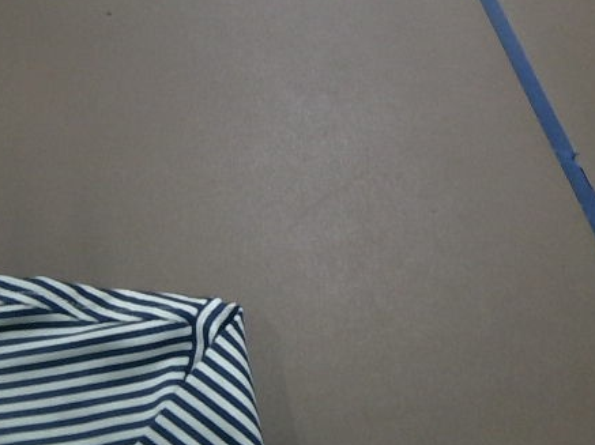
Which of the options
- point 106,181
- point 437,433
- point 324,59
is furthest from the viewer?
point 324,59

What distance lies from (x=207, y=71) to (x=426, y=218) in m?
0.142

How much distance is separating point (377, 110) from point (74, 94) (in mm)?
160

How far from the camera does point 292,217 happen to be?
0.984 feet

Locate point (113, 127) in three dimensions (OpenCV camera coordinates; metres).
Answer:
(-0.094, -0.049, 0.322)

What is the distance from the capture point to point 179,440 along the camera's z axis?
0.236 meters

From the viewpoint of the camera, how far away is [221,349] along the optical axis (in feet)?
0.829

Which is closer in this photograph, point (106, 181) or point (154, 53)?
point (106, 181)

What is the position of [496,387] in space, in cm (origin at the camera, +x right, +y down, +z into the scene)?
(8.3, 6.9, 26.3)

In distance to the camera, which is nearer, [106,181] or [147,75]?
[106,181]

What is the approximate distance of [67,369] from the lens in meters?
0.258

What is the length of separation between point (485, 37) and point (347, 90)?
0.088 metres

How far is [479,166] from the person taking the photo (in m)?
0.317

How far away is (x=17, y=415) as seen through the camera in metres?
0.248

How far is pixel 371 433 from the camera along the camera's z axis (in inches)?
9.96

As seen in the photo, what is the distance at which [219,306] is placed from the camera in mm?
265

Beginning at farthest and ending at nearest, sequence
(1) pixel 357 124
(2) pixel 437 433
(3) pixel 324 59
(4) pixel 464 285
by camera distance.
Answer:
(3) pixel 324 59
(1) pixel 357 124
(4) pixel 464 285
(2) pixel 437 433

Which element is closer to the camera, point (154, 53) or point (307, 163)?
point (307, 163)

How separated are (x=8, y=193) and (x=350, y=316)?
0.567 feet

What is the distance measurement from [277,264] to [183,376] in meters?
0.066

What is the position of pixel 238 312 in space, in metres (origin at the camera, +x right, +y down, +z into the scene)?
(-0.025, 0.038, 0.266)

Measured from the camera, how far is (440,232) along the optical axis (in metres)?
0.298

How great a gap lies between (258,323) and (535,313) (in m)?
0.123
